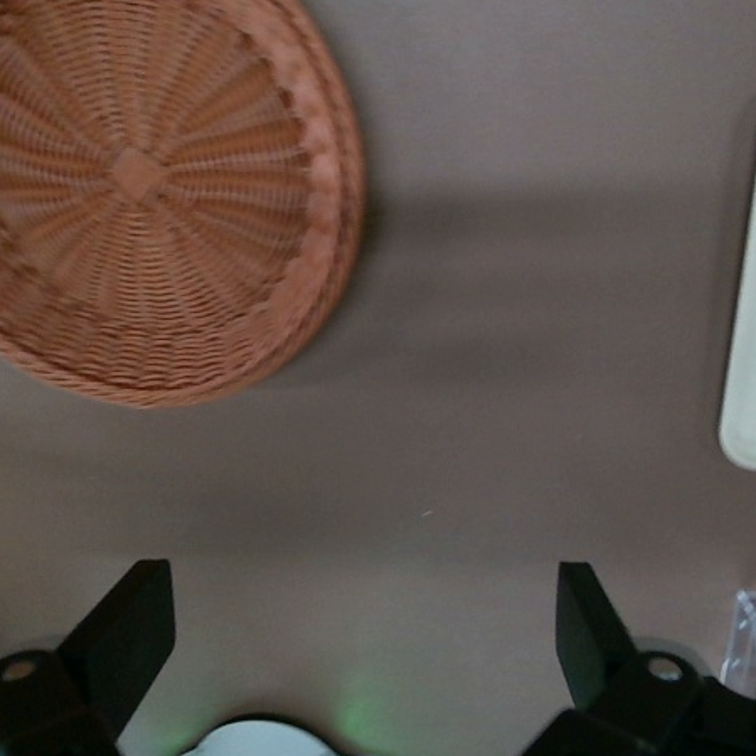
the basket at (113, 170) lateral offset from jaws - 18.4 centimeters to the left
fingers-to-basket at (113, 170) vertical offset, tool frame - 13.1 centimeters up
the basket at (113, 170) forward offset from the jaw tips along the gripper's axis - 28.3 centimeters
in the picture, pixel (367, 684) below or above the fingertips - below
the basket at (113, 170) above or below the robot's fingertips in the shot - above
